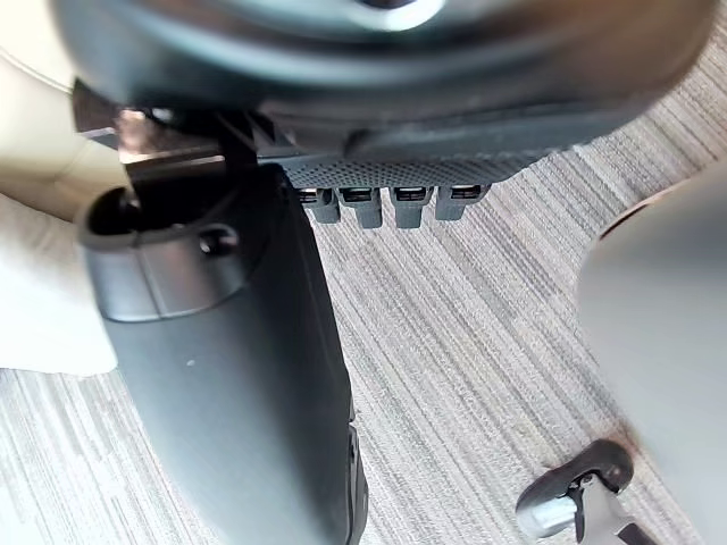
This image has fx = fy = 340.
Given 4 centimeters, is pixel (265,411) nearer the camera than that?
no
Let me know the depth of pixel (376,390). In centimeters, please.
I'd say 62.5 centimeters.
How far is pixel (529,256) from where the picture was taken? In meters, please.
Around 0.535 meters.
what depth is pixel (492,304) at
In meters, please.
0.554 meters from the camera.
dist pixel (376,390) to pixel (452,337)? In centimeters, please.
I'd say 17.1 centimeters.
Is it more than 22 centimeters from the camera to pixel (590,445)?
yes
